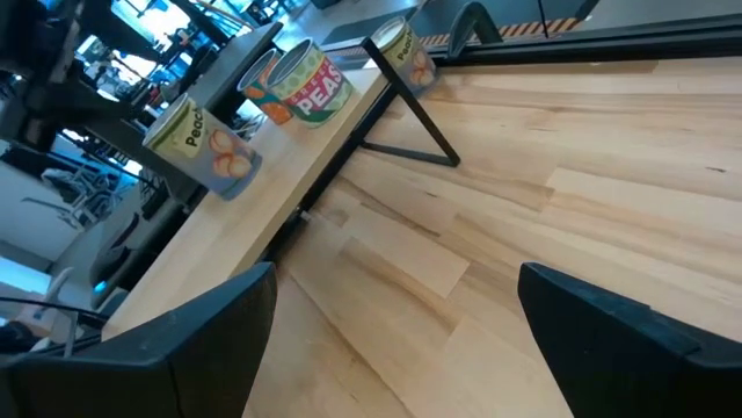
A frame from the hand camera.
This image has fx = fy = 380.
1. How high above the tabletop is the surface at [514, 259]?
0.0 centimetres
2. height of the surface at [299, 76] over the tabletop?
19.9 centimetres
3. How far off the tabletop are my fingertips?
21.2 centimetres
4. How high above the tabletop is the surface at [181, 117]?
24.1 centimetres
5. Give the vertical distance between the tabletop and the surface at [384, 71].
14.8 centimetres
